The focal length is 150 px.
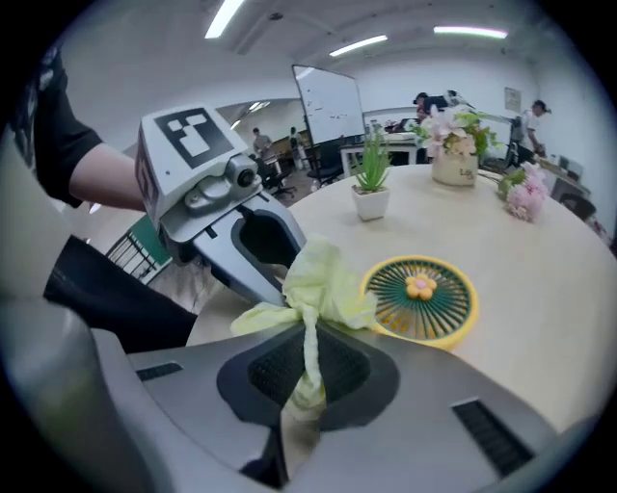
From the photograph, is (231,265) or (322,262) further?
(322,262)

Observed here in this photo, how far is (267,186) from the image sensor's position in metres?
3.013

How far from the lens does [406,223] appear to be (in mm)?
197

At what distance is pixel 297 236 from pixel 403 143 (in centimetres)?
151.2

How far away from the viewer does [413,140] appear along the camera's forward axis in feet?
3.747

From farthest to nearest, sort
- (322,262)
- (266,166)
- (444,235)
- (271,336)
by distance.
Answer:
(266,166) > (444,235) > (322,262) > (271,336)

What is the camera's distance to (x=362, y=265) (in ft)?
0.531

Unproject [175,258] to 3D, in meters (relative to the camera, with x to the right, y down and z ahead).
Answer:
(-0.120, 0.007, 0.103)

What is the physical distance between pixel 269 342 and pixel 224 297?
0.155 m

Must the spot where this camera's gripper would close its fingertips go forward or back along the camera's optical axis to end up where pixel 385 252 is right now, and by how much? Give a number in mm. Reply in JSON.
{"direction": "forward", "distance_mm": 60}

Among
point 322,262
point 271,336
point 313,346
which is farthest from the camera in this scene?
point 322,262

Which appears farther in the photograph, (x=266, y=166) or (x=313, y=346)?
(x=266, y=166)

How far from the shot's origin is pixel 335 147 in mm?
1761

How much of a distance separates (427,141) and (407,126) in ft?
0.299

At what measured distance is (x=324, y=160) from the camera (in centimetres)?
181.9

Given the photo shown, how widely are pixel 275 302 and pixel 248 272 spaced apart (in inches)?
1.25

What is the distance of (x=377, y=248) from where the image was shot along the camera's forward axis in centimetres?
17.5

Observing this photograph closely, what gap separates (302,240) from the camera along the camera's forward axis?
0.524 ft

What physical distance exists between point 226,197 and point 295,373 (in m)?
0.148

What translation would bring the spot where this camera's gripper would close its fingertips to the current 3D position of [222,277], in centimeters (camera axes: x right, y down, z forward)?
(-6.6, -3.0, 0.2)

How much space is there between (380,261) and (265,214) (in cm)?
13.6

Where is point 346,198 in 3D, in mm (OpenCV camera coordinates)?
(82, -118, 322)

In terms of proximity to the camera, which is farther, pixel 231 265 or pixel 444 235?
pixel 444 235

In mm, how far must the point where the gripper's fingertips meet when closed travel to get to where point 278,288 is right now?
31

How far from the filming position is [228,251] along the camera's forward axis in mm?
105

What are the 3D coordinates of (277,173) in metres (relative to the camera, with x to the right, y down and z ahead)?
(-0.763, -1.718, 3.023)

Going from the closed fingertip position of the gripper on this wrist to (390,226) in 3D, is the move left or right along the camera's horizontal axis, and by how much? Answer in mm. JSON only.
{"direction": "right", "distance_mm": 126}
